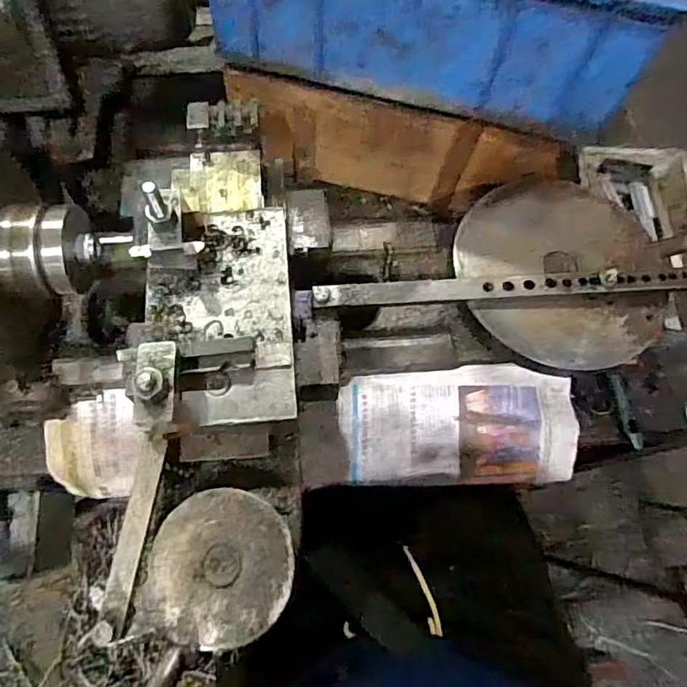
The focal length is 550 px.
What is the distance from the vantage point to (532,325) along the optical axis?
49.0cm

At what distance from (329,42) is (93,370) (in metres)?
0.366

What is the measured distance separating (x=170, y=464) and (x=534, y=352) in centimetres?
31.8

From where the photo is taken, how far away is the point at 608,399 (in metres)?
0.607

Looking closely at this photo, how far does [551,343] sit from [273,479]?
10.43 inches

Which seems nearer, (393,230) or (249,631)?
(249,631)

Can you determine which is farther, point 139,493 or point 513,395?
point 513,395

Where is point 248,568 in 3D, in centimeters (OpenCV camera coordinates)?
(-6.7, 15.3, 38.5)

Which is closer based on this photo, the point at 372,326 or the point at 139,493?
the point at 139,493

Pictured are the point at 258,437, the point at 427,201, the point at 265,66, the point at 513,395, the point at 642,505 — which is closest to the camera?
the point at 258,437

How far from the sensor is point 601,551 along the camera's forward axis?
123.0 centimetres

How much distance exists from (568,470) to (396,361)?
236 millimetres

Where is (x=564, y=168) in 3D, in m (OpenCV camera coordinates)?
(0.288, -0.233, 0.730)

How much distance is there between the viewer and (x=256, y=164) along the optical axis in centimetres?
50.8

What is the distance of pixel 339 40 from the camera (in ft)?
1.571

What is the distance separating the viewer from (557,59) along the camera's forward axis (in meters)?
0.444

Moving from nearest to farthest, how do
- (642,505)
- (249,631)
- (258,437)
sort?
(249,631) → (258,437) → (642,505)

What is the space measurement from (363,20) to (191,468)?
0.399 metres

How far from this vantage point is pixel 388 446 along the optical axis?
57.1 cm

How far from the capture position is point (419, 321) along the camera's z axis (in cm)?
52.6

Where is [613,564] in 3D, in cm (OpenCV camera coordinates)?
(54.8, 44.9, 122.2)

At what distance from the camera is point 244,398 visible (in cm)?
39.3

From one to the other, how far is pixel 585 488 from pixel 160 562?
108.1 centimetres
